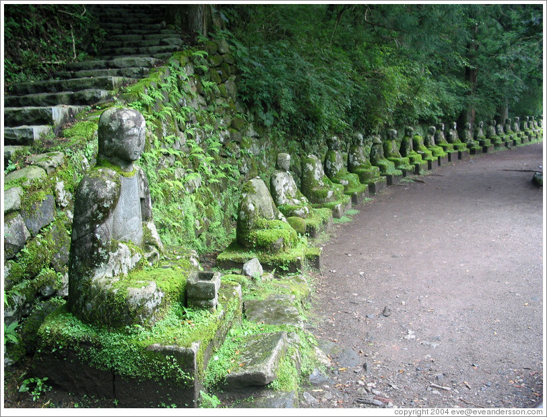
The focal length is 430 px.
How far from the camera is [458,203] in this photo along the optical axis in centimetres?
993

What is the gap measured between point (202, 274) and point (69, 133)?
267 cm

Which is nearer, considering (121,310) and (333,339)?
(121,310)

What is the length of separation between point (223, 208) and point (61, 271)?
3.97 metres

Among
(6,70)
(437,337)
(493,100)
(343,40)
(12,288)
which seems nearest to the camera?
(12,288)

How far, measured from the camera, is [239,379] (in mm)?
3137

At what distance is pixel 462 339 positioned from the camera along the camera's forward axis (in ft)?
14.1

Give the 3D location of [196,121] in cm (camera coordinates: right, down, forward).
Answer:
(-136, -153, 765)

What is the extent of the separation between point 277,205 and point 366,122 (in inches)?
340

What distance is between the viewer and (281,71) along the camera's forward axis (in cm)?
903

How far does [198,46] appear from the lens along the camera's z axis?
27.2ft

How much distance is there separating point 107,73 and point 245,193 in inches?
131

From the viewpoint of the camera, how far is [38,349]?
10.2 ft

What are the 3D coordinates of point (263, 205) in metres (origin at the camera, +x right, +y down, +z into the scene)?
(-0.14, -0.05, 5.84)

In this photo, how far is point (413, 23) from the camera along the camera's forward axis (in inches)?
445

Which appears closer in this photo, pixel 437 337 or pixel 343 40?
pixel 437 337

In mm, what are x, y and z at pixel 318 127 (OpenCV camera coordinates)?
(1160, -2094, 11242)

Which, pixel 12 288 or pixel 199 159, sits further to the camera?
pixel 199 159

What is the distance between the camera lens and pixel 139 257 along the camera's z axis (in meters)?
3.36

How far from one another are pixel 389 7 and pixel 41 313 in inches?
464

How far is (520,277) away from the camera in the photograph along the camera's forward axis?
18.6 feet

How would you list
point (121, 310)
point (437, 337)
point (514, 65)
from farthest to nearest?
point (514, 65), point (437, 337), point (121, 310)

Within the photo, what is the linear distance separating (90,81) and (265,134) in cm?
406
